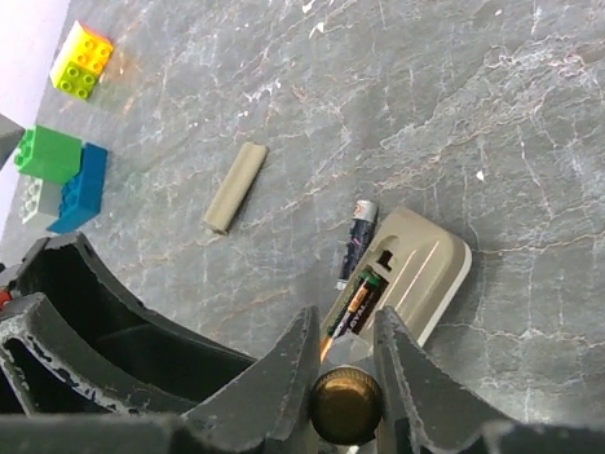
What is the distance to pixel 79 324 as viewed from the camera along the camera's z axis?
0.223 meters

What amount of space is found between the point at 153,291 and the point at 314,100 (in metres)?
0.173

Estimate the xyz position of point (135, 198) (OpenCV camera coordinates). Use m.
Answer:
(-0.129, -0.022, 0.450)

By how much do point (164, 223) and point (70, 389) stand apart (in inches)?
9.64

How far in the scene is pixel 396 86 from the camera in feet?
0.894

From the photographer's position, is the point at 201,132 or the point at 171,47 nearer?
the point at 201,132

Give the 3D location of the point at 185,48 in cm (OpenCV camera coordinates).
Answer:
(-9.1, -14.1, 46.2)

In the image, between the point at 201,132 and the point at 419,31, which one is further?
the point at 201,132

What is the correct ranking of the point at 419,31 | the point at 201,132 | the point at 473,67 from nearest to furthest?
1. the point at 473,67
2. the point at 419,31
3. the point at 201,132

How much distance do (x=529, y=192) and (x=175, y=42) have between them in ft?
1.189

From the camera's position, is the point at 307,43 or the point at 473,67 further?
the point at 307,43

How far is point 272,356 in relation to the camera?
10.8 cm

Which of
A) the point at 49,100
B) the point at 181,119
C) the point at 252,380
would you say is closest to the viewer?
the point at 252,380

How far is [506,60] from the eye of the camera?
0.750ft

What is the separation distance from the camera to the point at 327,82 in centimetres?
31.4

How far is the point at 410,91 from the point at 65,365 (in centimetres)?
18.9

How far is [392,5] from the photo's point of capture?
29.2 centimetres

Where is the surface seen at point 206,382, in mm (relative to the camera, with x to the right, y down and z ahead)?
(-40, 65, 236)

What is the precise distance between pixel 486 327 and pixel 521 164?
0.210 feet

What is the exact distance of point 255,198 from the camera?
331 millimetres

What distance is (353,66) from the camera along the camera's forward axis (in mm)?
301

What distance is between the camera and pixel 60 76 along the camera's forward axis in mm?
584

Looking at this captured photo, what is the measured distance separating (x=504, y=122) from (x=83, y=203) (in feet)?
1.240
